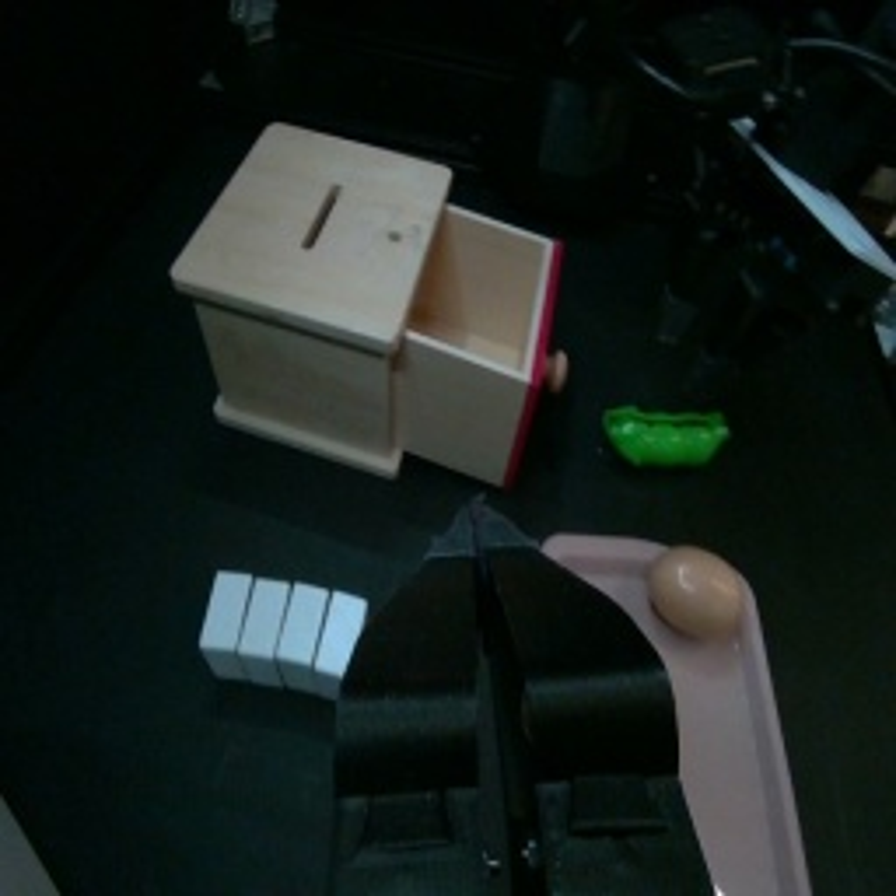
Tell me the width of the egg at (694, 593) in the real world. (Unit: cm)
5.4 cm
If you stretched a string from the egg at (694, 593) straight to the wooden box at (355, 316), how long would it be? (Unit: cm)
23.6 cm
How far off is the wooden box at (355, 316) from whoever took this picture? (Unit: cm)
32.3 cm
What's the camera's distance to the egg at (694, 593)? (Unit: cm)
32.6 cm
